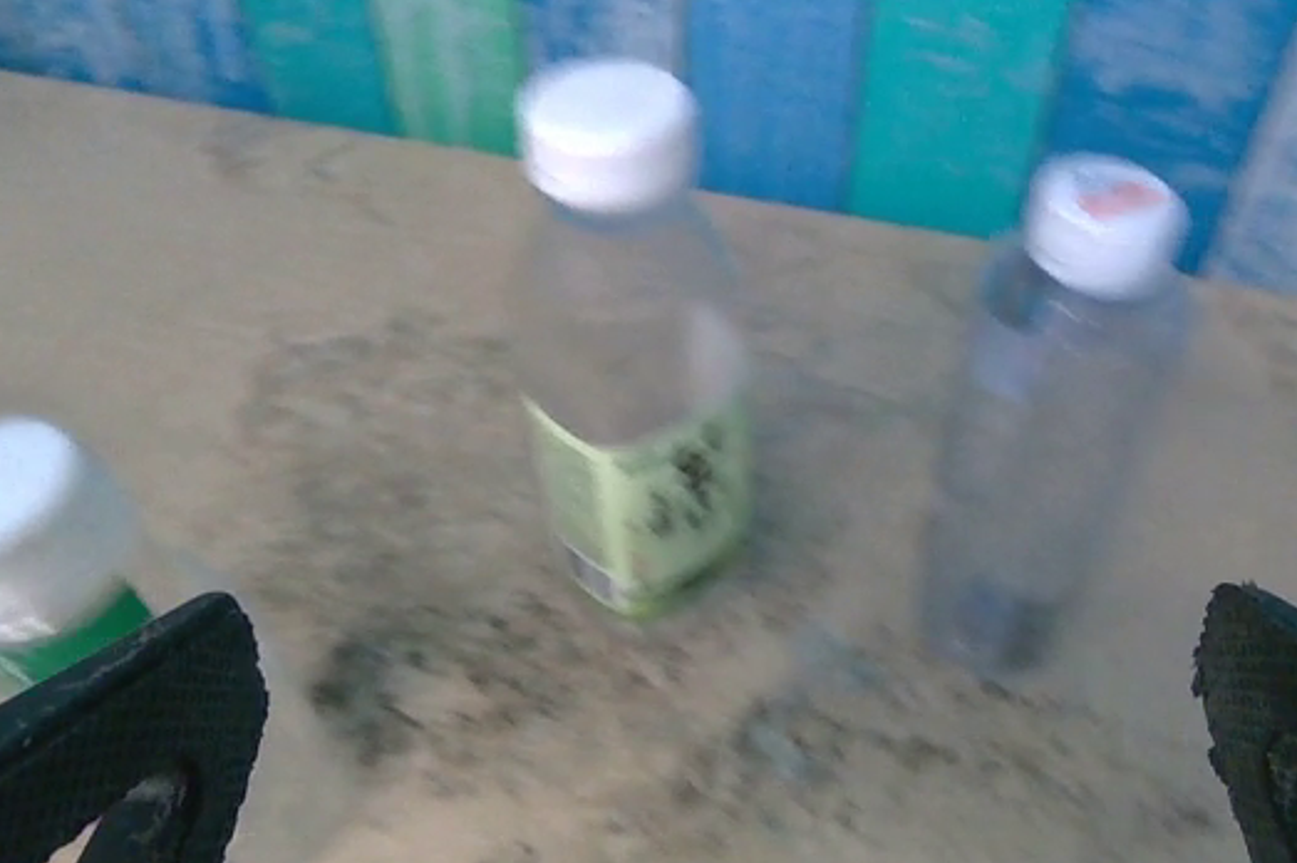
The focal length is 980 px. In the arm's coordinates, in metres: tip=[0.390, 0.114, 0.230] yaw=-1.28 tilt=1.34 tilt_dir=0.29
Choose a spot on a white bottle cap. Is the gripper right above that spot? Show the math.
White bottle cap: pixel (26, 519)
Going straight down, the gripper lands: below the picture
Error right in the picture: about -0.135 m
Error up in the picture: about 0.064 m
Picture right, in the arm's axes = (cos(yaw), sin(yaw)) = (cos(-1.28), sin(-1.28)) = (0.287, -0.958)
Picture up, in the arm's axes = (-sin(yaw), cos(yaw)) = (0.958, 0.287)
Move = error right * picture right + error up * picture up = -0.135 * (0.287, -0.958) + 0.064 * (0.958, 0.287) = (0.023, 0.148) m
Goal = tip + move = (0.390, 0.114) + (0.023, 0.148) = (0.413, 0.262) m
Distance to move = sqrt(0.023^2 + 0.148^2) = 0.150 m
Lined up (within 0.02 m)? 0.150 >= 0.02, so no
